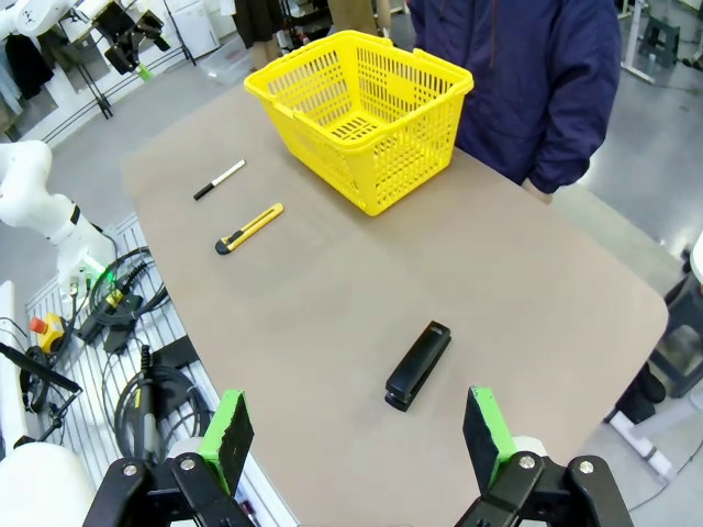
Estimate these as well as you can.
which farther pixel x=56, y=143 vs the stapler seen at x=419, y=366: Pixel x=56, y=143.
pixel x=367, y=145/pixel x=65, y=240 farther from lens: Pixel x=65, y=240.
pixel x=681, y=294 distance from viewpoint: 101.1 centimeters.
